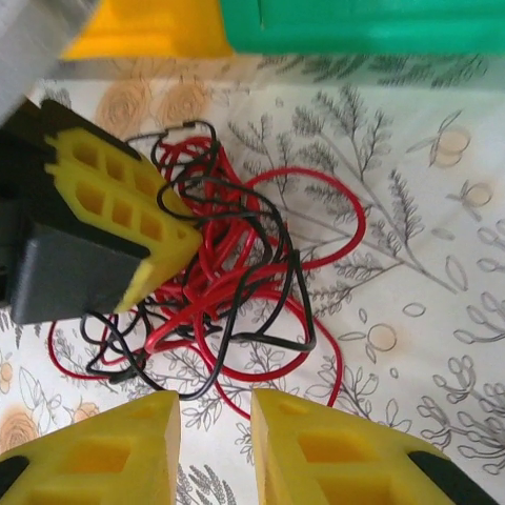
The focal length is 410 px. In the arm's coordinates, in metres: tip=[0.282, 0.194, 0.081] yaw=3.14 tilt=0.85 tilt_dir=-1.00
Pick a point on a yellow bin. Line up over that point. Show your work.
Yellow bin: pixel (184, 28)
Going straight down, the gripper lands at: (310, 387)
Offset right in the image ≈ -0.025 m
Offset up in the image ≈ 0.135 m
Image right, in the arm's axes = (cos(yaw), sin(yaw)) = (cos(3.14), sin(3.14)) = (-1.000, 0.002)
Image up, in the arm's axes = (-sin(yaw), cos(yaw)) = (-0.002, -1.000)
Move = offset right × image right + offset up × image up = -0.025 × (-1.000, 0.002) + 0.135 × (-0.002, -1.000) = (0.025, -0.135) m
Target = tip + move = (0.282, 0.194) + (0.025, -0.135) = (0.307, 0.059) m
Distance to move = √(0.025² + (-0.135)²) = 0.137 m
Lined up to begin with (within 0.02 m)? 0.137 ≥ 0.02, so no
